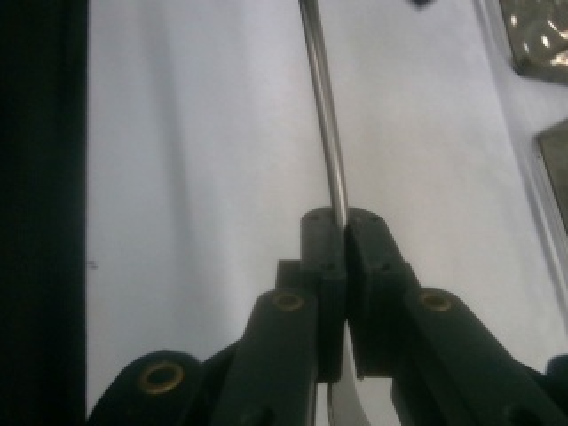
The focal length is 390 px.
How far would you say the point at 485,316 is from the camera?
19.6 centimetres

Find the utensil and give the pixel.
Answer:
(329, 149)

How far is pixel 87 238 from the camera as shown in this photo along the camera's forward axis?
14.4 cm

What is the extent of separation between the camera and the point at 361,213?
0.103m

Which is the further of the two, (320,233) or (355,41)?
(355,41)

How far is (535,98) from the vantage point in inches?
10.27

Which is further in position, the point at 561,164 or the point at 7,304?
the point at 561,164

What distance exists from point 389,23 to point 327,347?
0.215m

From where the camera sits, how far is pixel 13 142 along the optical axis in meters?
0.168

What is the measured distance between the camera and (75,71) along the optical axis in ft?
0.539

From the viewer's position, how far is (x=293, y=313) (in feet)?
0.222

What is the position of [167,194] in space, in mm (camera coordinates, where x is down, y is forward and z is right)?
(-7, 157, -46)

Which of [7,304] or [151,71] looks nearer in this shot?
[7,304]

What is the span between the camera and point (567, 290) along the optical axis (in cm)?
22.2

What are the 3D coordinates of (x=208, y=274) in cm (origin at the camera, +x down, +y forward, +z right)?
(2.4, 15.4, -3.0)

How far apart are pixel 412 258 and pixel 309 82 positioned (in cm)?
10.3

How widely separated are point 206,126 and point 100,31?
2.32 inches

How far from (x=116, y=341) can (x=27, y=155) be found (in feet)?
0.286
